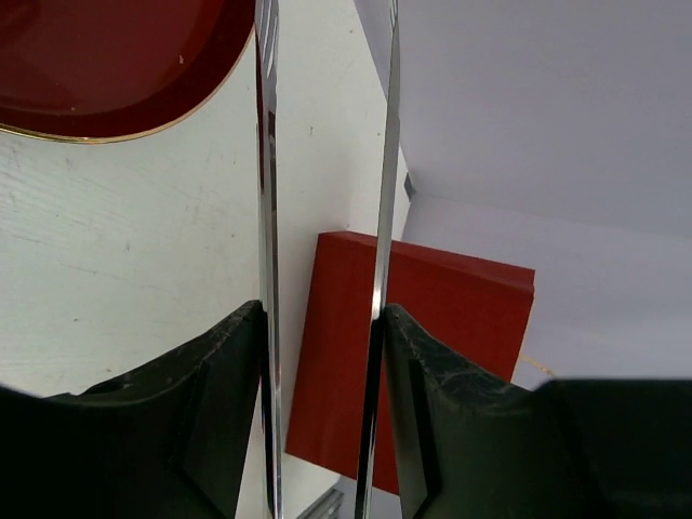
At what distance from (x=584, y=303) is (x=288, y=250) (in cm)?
75.9

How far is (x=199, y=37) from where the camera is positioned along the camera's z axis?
0.280m

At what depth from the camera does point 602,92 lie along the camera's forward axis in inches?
21.29

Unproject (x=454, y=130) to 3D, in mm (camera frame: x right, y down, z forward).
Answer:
(202, -231, 733)

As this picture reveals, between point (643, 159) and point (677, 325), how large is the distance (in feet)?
1.381

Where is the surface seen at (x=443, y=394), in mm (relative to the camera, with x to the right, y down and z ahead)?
(17, 21, 69)

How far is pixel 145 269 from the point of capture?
28.7 cm

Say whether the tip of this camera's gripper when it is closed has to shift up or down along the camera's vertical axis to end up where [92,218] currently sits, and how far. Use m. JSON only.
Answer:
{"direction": "up", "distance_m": 0.042}

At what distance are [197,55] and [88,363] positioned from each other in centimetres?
21.1

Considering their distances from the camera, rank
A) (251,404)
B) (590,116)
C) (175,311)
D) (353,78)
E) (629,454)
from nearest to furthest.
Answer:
(629,454), (251,404), (175,311), (353,78), (590,116)

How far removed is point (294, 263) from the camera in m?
0.500

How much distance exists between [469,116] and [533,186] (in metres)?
0.272

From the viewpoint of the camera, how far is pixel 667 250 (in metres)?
0.897

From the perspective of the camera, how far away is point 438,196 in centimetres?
106.1

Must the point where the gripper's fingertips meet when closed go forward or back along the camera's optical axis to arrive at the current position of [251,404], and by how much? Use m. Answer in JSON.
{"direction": "back", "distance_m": 0.021}

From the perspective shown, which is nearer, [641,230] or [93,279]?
[93,279]

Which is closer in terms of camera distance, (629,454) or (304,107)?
(629,454)

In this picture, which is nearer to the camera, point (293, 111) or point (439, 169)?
point (293, 111)

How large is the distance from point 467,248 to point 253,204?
0.748 m

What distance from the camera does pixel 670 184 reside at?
2.325 ft

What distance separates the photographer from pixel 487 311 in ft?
1.482

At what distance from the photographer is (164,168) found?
0.284 meters

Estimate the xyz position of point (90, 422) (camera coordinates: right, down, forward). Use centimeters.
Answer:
(-2.8, 1.8, 4.8)

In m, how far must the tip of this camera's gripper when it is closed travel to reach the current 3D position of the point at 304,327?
0.420

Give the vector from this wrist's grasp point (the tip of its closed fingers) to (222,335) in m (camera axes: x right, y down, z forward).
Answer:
(-0.024, 0.002, -0.041)

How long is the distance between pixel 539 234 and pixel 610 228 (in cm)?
14.8

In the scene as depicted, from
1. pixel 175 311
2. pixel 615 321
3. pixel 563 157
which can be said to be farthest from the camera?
pixel 615 321
